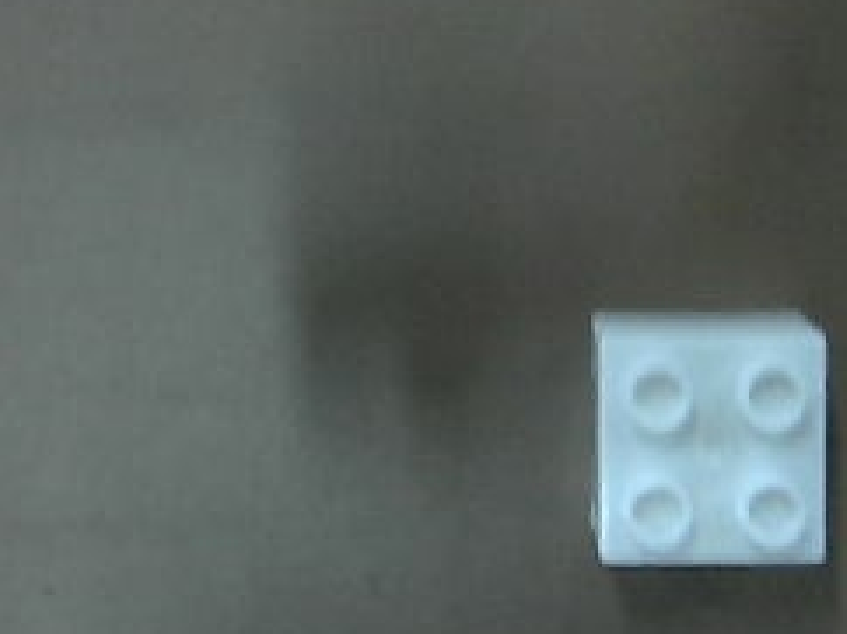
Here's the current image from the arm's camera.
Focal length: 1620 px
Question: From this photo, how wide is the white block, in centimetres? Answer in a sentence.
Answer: The width of the white block is 3.0 cm.

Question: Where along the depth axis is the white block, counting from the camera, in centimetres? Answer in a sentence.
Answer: The white block has a depth from the camera of 22.0 cm.

